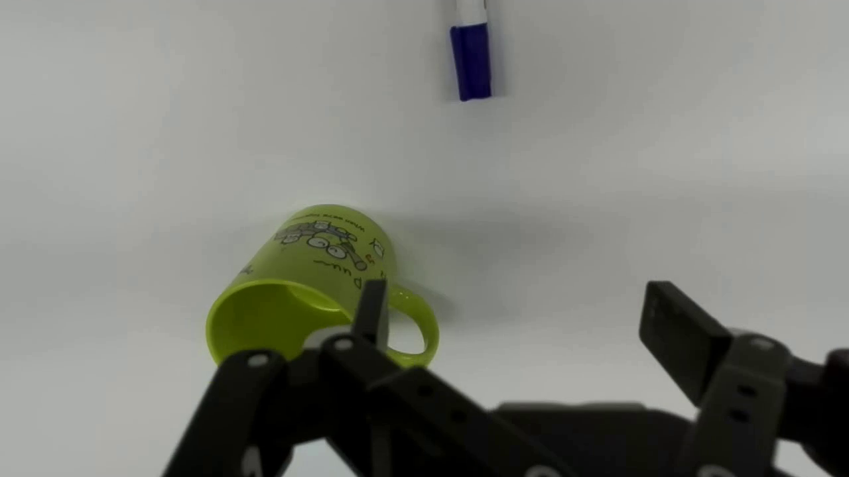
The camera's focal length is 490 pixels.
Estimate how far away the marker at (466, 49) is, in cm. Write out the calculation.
Actual size: about 2.0 cm
Opposite edges: (452, 51), (489, 48)
Size in the image = sqrt((489 - 452)^2 + (51 - 48)^2) = 37 px
Depth = focal length * actual size / size in the image = 490 * 2.0 / 37 = 26.5 cm
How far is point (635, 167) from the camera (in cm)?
29.8
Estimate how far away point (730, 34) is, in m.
0.262
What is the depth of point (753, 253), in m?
0.319
